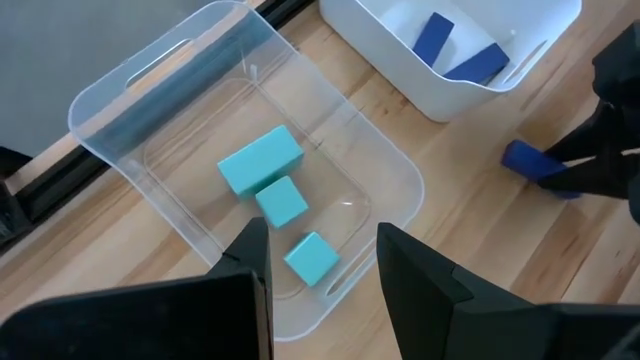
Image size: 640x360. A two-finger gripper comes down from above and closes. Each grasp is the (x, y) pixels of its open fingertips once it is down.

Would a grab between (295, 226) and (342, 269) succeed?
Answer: Yes

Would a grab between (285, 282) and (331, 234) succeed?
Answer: Yes

